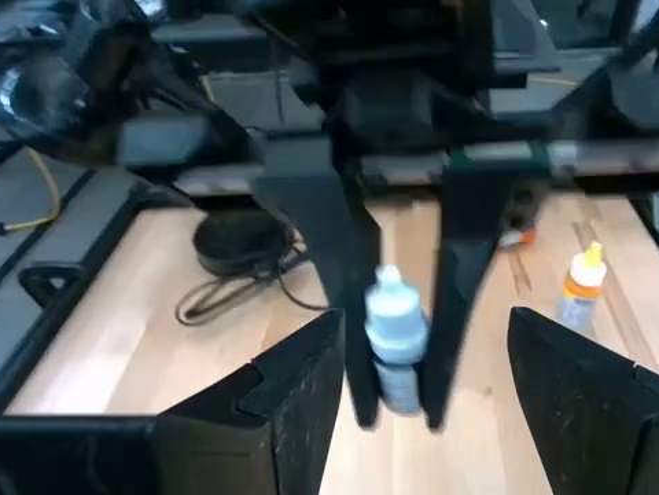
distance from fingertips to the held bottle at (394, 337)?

2 cm

